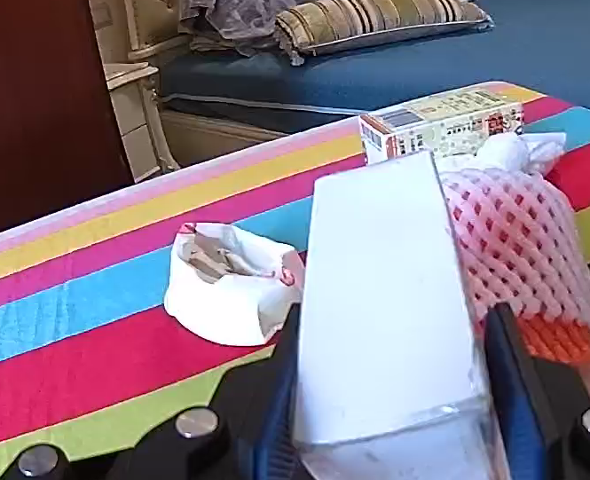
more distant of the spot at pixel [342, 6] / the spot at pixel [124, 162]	the spot at pixel [342, 6]
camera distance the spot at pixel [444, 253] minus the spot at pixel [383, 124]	-22 cm
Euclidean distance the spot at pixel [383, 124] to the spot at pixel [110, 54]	181 cm
